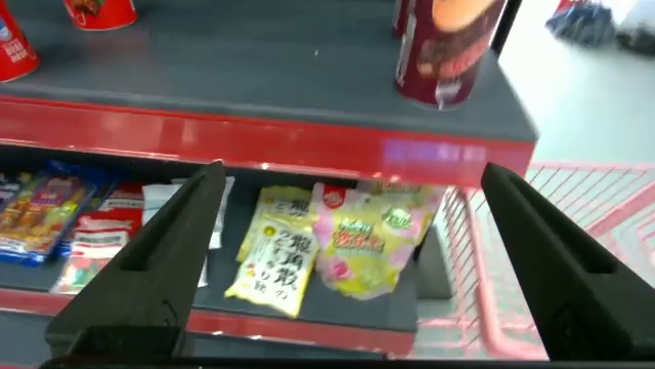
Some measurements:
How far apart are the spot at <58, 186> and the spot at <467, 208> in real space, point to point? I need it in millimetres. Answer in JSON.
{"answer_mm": 794}
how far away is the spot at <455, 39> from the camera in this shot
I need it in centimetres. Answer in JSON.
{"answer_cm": 23}
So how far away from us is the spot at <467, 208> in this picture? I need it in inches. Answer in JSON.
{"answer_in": 19}
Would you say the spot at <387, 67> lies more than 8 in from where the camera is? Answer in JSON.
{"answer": true}
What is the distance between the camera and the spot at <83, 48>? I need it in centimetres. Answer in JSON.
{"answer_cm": 33}
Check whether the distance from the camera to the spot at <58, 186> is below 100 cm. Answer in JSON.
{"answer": true}
